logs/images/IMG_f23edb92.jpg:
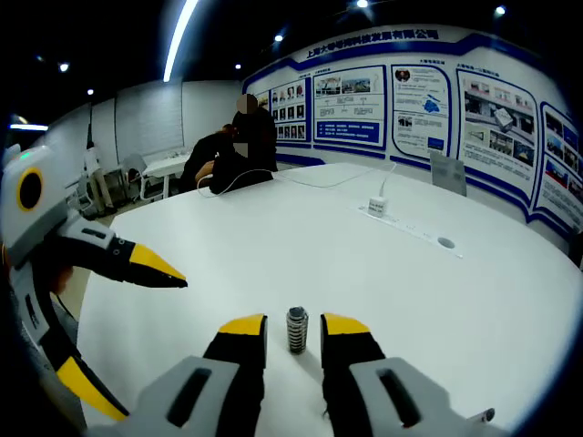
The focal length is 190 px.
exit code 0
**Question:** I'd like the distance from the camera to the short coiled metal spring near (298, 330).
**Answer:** around 12.4 centimetres

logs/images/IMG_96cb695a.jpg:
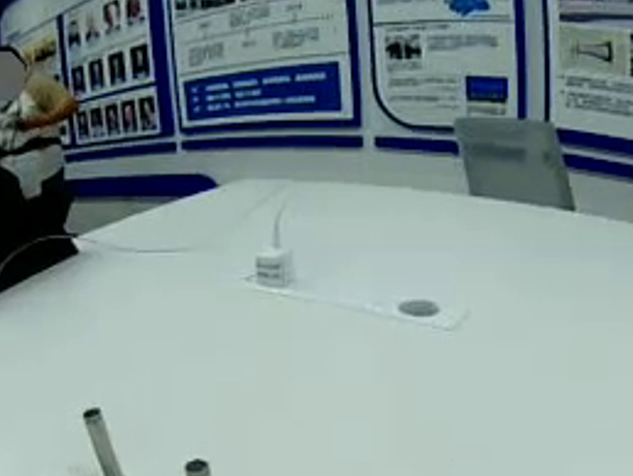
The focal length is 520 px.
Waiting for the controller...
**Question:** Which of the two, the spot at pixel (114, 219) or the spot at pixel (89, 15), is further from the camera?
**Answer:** the spot at pixel (114, 219)

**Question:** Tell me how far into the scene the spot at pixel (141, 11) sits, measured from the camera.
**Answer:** around 290.0 centimetres

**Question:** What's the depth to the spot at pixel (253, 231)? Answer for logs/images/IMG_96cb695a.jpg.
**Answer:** around 82.8 centimetres

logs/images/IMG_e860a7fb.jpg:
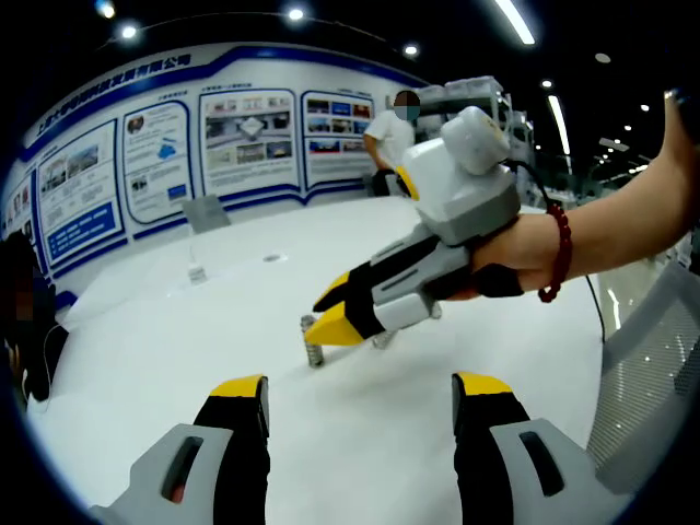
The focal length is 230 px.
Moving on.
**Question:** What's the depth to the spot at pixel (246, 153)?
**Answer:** around 177.3 centimetres

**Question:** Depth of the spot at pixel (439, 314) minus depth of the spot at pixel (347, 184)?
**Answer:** around -228.2 centimetres

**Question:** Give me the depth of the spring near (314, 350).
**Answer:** around 20.5 centimetres

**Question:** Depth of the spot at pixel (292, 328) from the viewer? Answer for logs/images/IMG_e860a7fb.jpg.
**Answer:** around 27.3 centimetres

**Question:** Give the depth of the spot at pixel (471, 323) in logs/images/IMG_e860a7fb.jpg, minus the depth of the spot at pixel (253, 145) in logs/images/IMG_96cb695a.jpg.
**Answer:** -253.4 centimetres

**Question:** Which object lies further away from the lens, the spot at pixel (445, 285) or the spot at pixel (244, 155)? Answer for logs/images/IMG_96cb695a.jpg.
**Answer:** the spot at pixel (244, 155)

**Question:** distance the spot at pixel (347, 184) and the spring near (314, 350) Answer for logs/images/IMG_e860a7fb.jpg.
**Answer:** around 257.4 centimetres

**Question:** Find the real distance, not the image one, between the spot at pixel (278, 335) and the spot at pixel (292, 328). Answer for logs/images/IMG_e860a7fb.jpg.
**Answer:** around 2.0 centimetres

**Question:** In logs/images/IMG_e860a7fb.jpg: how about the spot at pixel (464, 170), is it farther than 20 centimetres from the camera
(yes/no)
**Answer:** no

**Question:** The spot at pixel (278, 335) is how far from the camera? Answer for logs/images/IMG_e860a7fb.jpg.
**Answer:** around 26.0 centimetres

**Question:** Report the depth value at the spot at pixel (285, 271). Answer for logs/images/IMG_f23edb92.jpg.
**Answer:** around 24.5 centimetres

